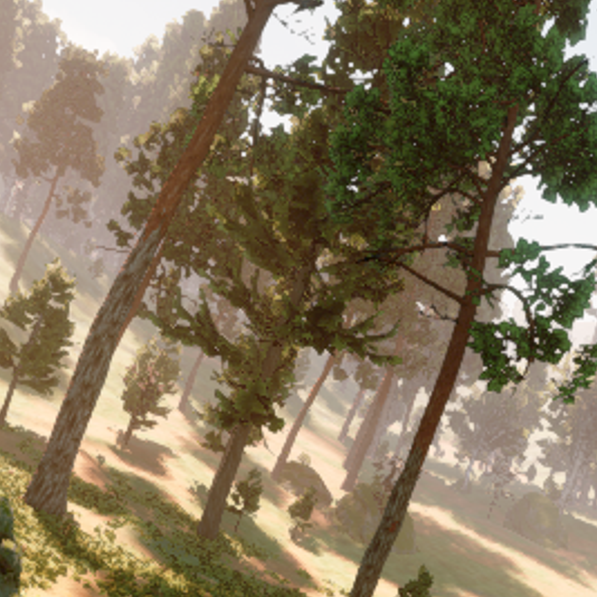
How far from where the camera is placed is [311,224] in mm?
32124

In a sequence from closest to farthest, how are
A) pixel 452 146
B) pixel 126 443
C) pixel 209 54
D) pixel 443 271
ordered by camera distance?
pixel 452 146 → pixel 209 54 → pixel 126 443 → pixel 443 271

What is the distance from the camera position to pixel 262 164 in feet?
102

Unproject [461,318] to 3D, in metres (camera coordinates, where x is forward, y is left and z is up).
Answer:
(23.75, -5.40, -0.78)

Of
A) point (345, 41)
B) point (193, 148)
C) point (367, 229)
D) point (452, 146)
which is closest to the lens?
point (452, 146)

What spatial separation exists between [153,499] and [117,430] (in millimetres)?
18983

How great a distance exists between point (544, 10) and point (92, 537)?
24.9m

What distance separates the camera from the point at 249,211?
112ft

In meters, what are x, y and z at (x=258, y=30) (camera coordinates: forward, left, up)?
(27.87, 1.50, 9.80)

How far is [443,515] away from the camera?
2898 inches

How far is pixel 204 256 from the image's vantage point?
39.9 metres

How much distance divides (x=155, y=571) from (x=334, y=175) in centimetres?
1430

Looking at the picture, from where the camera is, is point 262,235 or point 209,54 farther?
point 209,54

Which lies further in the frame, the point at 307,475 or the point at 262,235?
the point at 307,475

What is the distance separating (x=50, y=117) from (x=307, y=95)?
47929 millimetres

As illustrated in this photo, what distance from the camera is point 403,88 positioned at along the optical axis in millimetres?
21006

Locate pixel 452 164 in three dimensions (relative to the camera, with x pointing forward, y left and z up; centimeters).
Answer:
(2394, -503, 423)

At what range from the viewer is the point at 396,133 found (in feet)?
76.8

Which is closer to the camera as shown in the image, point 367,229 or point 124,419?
point 367,229

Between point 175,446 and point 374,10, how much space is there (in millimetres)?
38489

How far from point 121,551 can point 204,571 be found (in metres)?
4.16

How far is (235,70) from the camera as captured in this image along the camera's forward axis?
91.0 feet

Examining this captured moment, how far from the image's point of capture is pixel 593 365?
65.4 ft
